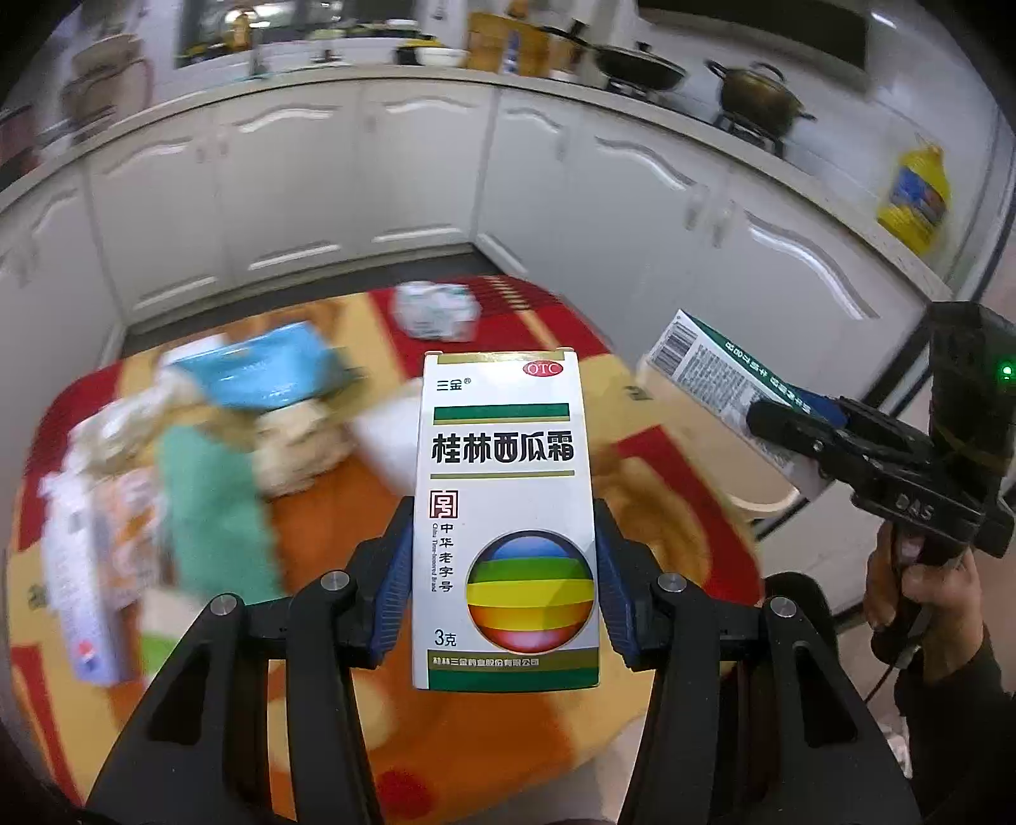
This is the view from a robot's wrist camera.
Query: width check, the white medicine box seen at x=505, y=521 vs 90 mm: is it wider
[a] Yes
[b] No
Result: b
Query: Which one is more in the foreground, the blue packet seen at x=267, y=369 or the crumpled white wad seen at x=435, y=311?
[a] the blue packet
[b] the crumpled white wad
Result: a
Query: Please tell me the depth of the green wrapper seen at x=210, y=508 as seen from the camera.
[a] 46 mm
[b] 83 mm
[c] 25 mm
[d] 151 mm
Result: d
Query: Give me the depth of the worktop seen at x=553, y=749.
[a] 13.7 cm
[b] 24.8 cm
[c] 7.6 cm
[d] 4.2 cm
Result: a
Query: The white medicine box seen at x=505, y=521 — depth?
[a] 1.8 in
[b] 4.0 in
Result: b
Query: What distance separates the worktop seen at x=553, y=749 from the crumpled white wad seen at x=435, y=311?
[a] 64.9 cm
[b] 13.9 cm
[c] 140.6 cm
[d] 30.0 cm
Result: d
